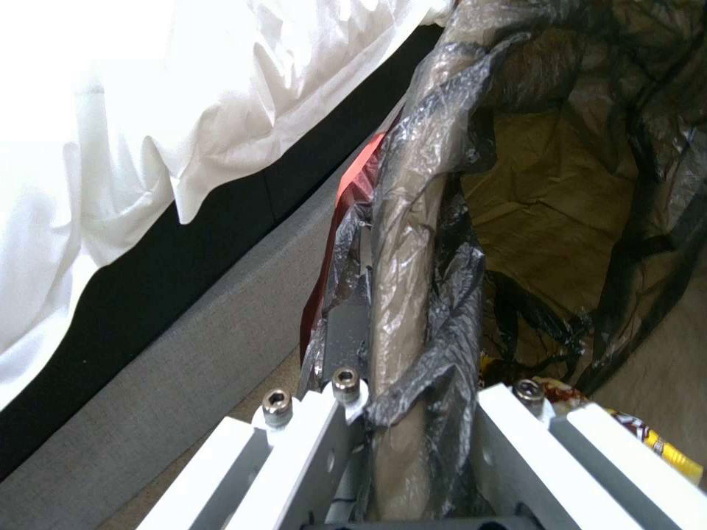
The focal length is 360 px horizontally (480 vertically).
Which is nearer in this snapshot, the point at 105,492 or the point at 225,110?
the point at 225,110

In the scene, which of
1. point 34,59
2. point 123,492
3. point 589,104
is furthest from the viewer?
point 123,492

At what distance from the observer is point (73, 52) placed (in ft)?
0.825

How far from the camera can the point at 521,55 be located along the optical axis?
0.134 m

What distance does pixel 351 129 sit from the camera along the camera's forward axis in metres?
0.634

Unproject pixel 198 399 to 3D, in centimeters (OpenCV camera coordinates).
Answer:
(-23.8, 15.2, 56.5)

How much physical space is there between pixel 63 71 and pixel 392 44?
44.8 centimetres

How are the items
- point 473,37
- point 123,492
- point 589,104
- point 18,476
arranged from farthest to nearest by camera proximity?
point 123,492
point 18,476
point 589,104
point 473,37

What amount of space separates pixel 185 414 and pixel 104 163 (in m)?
0.361

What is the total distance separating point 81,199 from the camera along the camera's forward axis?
0.283 m

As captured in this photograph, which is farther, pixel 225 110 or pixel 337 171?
pixel 337 171

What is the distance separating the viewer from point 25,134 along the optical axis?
0.784 feet

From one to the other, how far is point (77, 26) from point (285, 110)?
206mm

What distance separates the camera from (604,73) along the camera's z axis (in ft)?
0.523

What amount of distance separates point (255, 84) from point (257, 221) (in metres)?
0.198

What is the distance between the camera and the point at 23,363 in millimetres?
256

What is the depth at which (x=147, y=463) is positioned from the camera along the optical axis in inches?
21.29

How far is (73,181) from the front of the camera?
0.259m

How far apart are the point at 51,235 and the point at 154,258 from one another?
195mm

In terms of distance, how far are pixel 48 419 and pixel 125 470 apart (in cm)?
13.6

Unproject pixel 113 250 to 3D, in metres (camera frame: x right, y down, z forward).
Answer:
(-0.224, -0.013, 0.341)

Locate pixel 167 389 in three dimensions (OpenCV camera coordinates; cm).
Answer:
(-26.5, 13.0, 52.3)

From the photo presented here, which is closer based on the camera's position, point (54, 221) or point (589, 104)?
point (589, 104)
